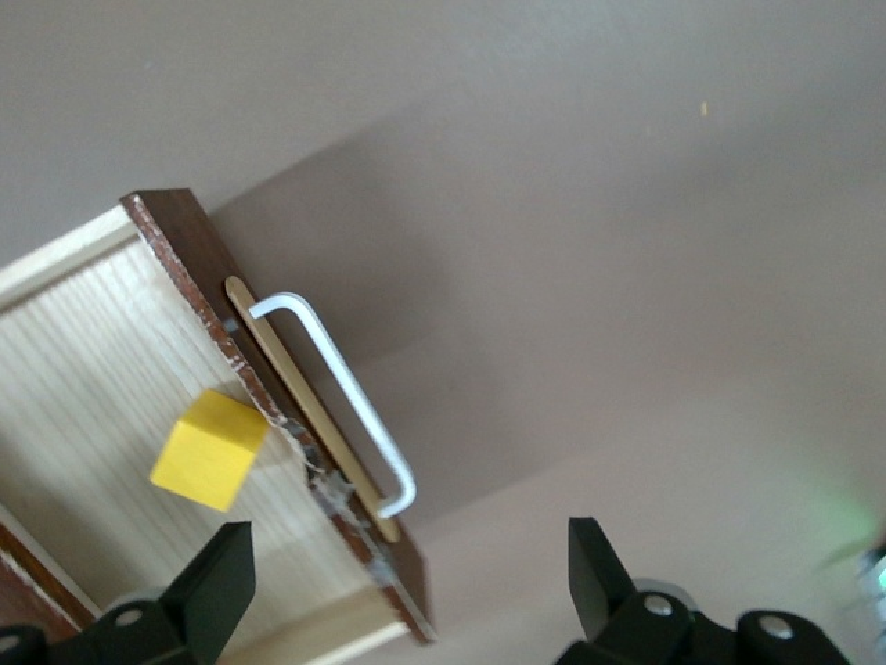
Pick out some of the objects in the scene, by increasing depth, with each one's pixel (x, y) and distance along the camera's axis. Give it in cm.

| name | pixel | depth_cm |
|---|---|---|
| yellow cube | [208, 455] | 31.5 |
| wooden drawer | [108, 330] | 33.8 |

